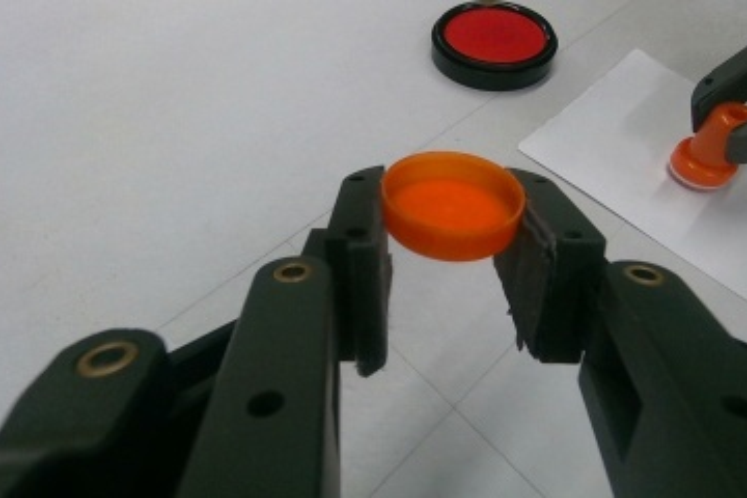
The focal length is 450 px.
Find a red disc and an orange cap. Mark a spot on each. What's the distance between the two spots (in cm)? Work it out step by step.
Red disc: pixel (494, 36), depth: about 24.7 cm
Orange cap: pixel (702, 171), depth: about 19.3 cm
Offset in the image plane: about 11.5 cm
Depth offset = 24.7 - 19.3 = 5.4 cm
Total distance = sqrt(offset in the image plane^2 + depth offset^2) = sqrt(11.5^2 + 5.4^2) = 12.7 cm
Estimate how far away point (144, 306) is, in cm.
16.4
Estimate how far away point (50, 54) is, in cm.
25.0
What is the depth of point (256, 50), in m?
0.256
